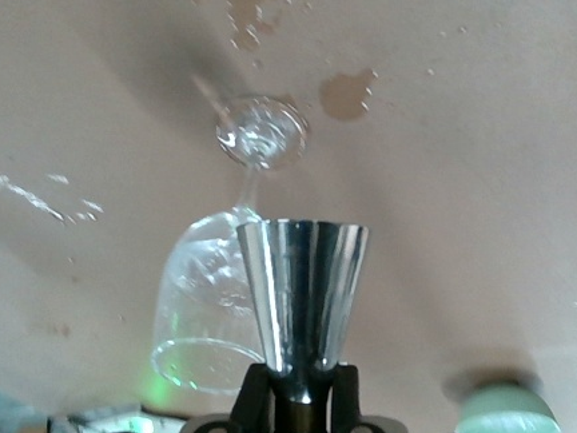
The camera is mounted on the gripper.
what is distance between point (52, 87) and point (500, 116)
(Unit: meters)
Best guess: 0.329 meters.
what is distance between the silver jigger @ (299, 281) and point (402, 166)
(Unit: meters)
Best guess: 0.296 meters.
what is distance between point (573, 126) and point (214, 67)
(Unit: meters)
Best guess: 0.265 meters.
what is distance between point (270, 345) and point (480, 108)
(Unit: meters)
Best guess: 0.286 meters.
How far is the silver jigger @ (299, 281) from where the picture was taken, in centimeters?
It's about 13.6 centimeters away.
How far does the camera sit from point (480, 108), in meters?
Roughly 0.365 meters from the viewpoint.
